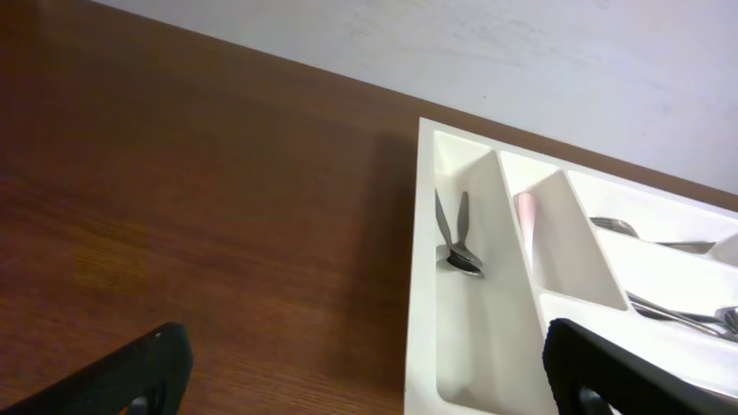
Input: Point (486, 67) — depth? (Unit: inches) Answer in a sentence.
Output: The distance between the lens and point (486, 67) is 22 inches.
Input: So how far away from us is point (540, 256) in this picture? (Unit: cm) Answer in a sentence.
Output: Seen from the camera, point (540, 256) lies at a depth of 38 centimetres.
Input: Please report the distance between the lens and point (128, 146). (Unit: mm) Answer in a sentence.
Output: The camera sees point (128, 146) at a depth of 342 millimetres.
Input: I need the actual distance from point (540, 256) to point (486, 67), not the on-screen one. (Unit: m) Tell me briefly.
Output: Straight-line distance, point (540, 256) to point (486, 67): 0.32 metres.
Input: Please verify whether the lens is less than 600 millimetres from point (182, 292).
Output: Yes
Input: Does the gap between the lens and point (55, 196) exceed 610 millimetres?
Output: No
